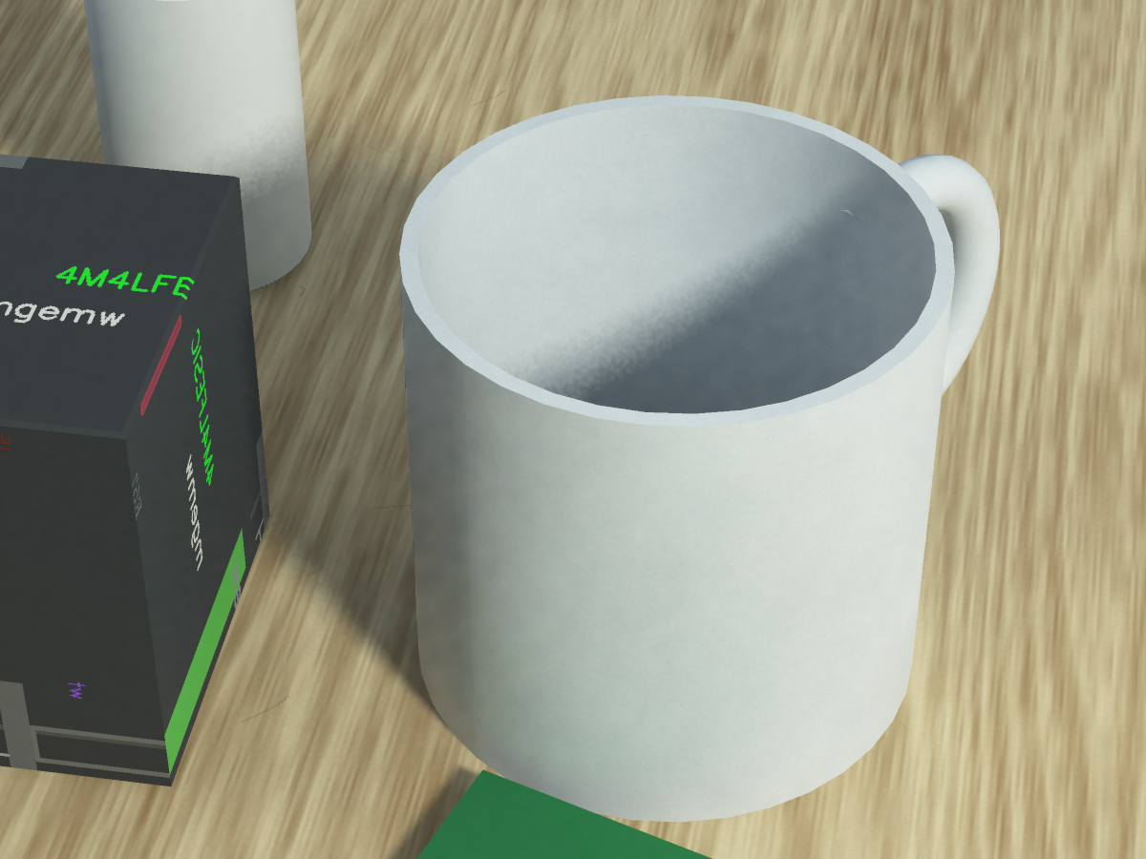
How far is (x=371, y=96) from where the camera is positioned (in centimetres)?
65.7

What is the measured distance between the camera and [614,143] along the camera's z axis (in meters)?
0.50

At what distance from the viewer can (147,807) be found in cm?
48.9

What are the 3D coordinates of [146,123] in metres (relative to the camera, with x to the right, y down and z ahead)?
(-0.085, -0.061, 0.570)

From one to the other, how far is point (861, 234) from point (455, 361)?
8.8cm

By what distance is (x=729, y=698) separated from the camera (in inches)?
18.43

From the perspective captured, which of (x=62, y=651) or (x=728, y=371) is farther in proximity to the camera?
(x=728, y=371)

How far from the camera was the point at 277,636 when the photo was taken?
1.709 ft

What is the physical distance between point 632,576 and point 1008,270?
18.6 cm

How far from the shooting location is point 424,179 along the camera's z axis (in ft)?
2.07

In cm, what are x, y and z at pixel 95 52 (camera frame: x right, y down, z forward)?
(-9.6, -7.5, 57.0)

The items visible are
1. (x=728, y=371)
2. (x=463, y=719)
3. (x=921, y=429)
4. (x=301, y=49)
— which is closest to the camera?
(x=921, y=429)

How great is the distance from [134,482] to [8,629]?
0.140ft

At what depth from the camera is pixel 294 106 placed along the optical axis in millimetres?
584

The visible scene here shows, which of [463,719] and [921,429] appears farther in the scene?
[463,719]

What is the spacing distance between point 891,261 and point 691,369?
5.8cm

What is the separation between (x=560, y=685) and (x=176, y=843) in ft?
0.23

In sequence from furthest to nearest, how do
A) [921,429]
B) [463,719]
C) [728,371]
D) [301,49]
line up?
[301,49], [728,371], [463,719], [921,429]

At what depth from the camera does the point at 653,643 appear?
0.46 m

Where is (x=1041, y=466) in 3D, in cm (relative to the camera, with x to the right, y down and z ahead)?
(9.2, 0.7, 55.7)

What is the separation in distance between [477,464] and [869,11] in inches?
10.65

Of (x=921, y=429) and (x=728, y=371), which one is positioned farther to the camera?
(x=728, y=371)

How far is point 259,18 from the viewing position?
0.56 metres
